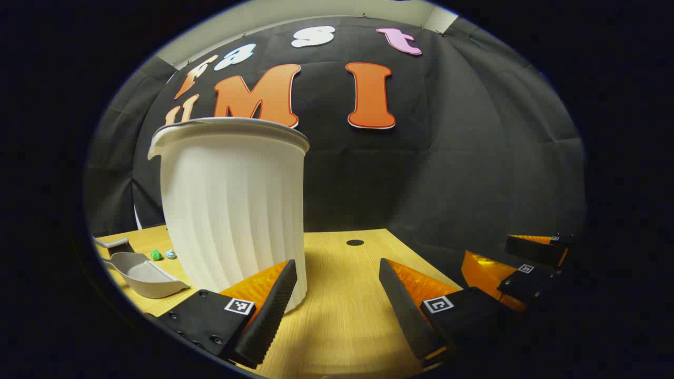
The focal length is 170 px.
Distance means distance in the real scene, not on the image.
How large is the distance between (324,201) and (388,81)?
53.5 cm

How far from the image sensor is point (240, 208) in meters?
0.13

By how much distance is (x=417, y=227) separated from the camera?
53.3 centimetres

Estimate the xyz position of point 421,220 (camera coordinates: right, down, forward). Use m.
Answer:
(0.296, 0.116, 0.523)

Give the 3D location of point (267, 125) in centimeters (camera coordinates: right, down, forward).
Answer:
(-6.5, -7.0, 13.6)

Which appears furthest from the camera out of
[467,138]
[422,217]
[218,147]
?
[422,217]

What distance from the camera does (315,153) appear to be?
497 mm

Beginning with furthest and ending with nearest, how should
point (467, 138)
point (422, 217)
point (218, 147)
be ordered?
1. point (422, 217)
2. point (467, 138)
3. point (218, 147)

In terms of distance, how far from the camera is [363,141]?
495 millimetres

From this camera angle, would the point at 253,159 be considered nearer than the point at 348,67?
Yes

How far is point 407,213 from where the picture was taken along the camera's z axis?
0.56 m

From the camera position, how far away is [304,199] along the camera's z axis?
515 mm

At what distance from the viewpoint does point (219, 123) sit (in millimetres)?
106

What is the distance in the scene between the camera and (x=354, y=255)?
16.50 inches

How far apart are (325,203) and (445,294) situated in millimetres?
491

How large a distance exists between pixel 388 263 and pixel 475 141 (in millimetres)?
505

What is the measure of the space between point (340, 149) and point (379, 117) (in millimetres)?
175

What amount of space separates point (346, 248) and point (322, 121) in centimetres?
43.8

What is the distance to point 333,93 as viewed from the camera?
447 millimetres

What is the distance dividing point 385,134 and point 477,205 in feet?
1.31

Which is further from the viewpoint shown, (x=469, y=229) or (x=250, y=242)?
(x=469, y=229)

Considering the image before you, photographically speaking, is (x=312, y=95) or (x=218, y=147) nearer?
(x=218, y=147)

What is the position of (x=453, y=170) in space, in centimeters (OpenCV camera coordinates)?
(36.6, -7.4, 42.7)
